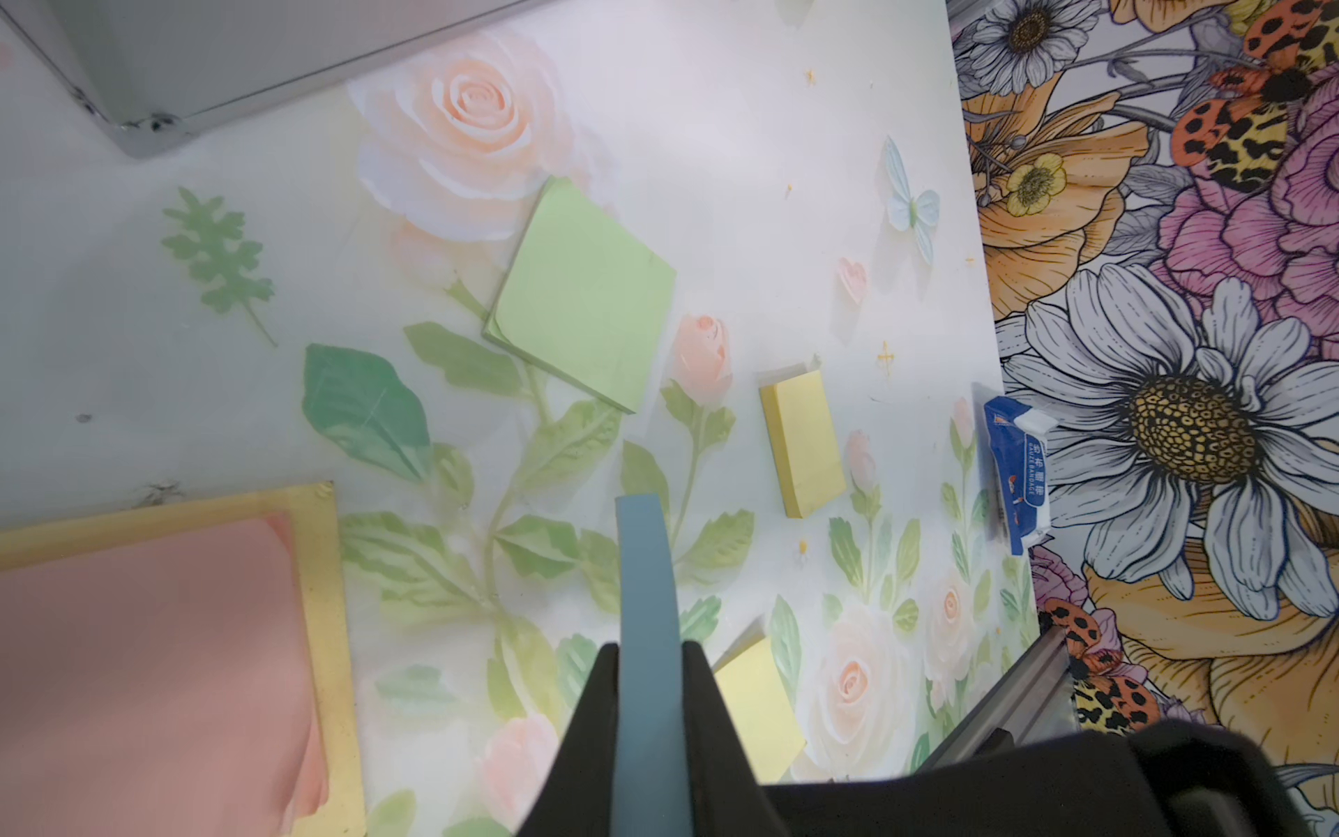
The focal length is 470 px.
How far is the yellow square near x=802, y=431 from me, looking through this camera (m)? It's roughly 0.292 metres from the lens.
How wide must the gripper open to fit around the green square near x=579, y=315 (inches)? Roughly 3.1 inches.
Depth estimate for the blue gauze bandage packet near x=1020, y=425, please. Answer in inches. That's 18.3 inches.
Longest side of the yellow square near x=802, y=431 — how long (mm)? I'd put the yellow square near x=802, y=431 at 77 millimetres.
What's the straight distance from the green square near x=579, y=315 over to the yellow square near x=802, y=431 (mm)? About 157 millimetres.
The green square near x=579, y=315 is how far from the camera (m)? 0.216 metres or so.
